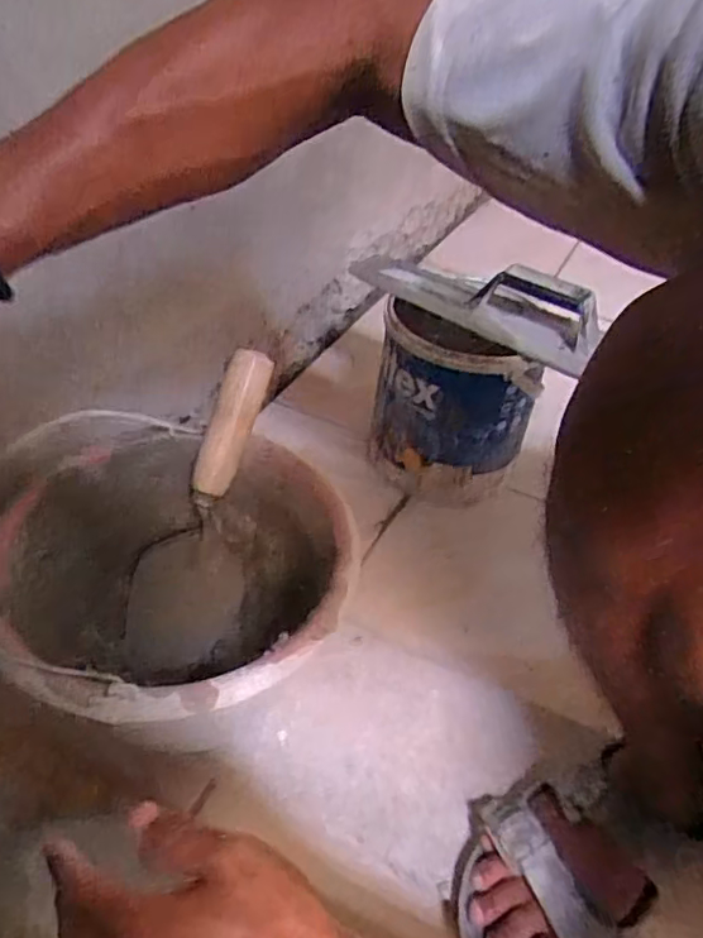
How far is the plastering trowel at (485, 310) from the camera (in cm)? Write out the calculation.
Opposite edges: (353, 263), (589, 359)
True size ≈ 27.0 cm
Size in pixels = √((589 − 353)² + (359 − 263)²) = 255 px
Focal length ≈ 740 px
Distance = focal length × true size / size in pixels = 740 × 27.0 / 255 = 78.4 cm
